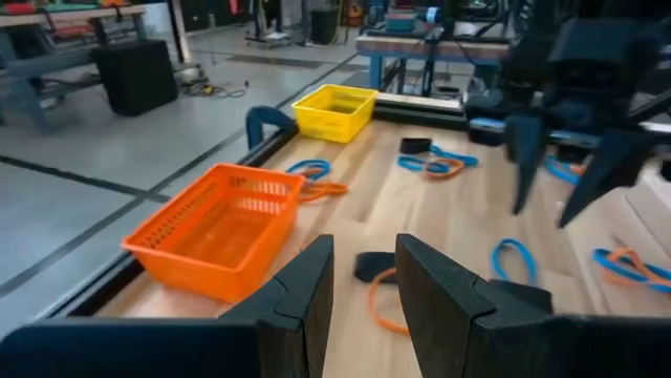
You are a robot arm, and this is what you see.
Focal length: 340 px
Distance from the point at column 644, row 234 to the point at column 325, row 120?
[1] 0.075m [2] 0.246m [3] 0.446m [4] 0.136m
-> [3]
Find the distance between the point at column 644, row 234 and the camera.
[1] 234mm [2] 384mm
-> [2]
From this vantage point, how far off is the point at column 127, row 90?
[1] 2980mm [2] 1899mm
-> [1]
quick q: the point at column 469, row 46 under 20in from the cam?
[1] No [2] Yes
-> [1]
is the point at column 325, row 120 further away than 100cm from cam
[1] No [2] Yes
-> [1]
